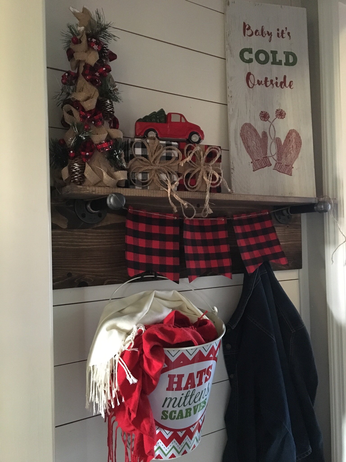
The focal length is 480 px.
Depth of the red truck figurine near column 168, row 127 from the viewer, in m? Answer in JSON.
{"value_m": 1.146}
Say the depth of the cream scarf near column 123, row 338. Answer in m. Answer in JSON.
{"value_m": 0.992}
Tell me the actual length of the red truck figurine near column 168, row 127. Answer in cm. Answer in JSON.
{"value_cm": 16.5}
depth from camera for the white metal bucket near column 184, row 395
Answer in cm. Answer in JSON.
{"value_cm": 100.3}
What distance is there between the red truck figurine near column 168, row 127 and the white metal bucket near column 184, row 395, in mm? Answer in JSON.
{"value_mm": 604}
